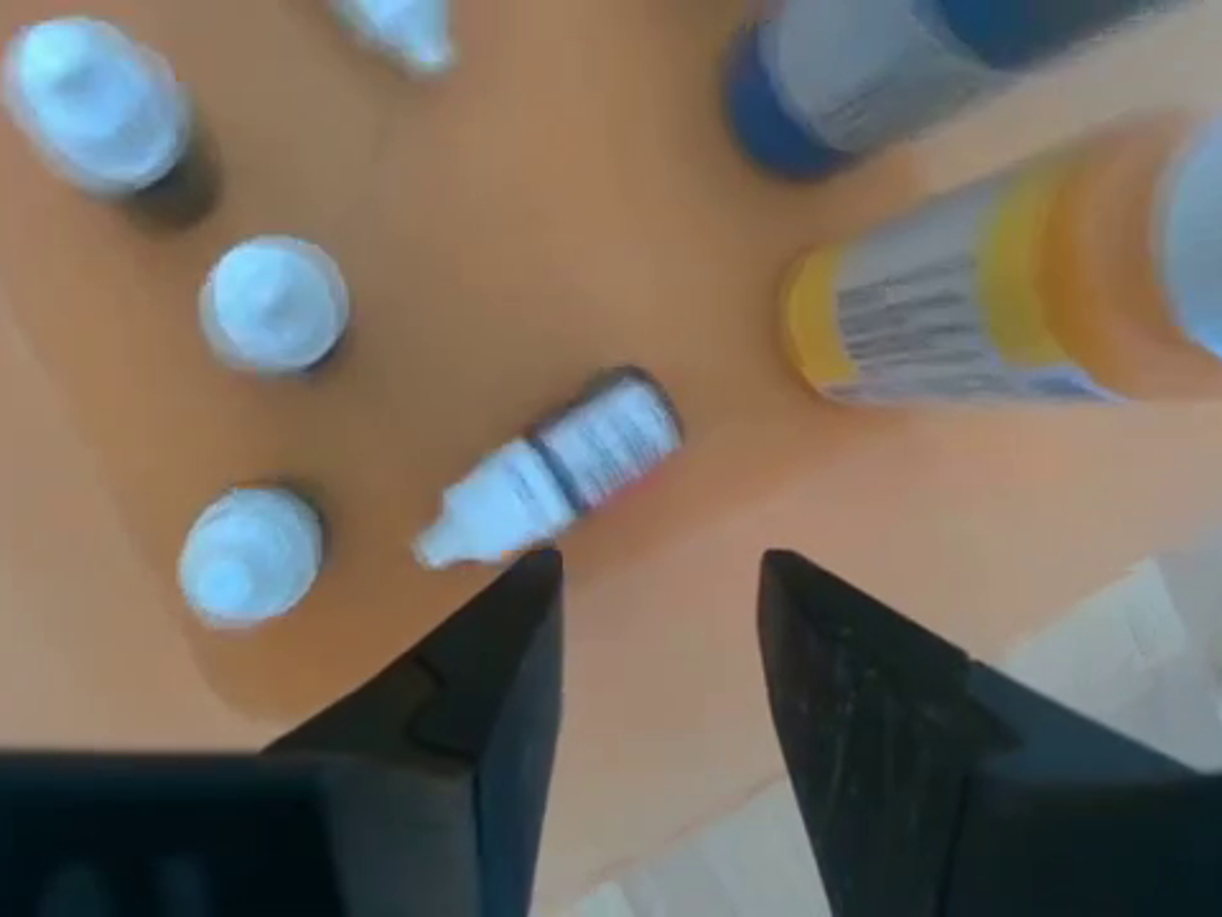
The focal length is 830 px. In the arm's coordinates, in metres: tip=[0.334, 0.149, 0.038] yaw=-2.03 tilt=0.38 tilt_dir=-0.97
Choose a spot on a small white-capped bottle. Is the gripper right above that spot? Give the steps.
Small white-capped bottle: pixel (253, 551)
Where the gripper would land: (588, 546)
Offset right in the image ≈ -0.053 m
Offset up in the image ≈ 0.006 m
Image right, in the arm's axes = (cos(yaw), sin(yaw)) = (cos(-2.03), sin(-2.03)) = (-0.443, -0.896)
Image up, in the arm's axes = (-sin(yaw), cos(yaw)) = (0.896, -0.443)
Move = offset right · image right + offset up · image up = -0.053 · (-0.443, -0.896) + 0.006 · (0.896, -0.443) = (0.029, 0.045) m
Goal = tip + move = (0.334, 0.149) + (0.029, 0.045) = (0.363, 0.194) m
Length of the move = √(0.029² + 0.045²) = 0.054 m
Lined up (within 0.02 m)? 0.054 ≥ 0.02, so no
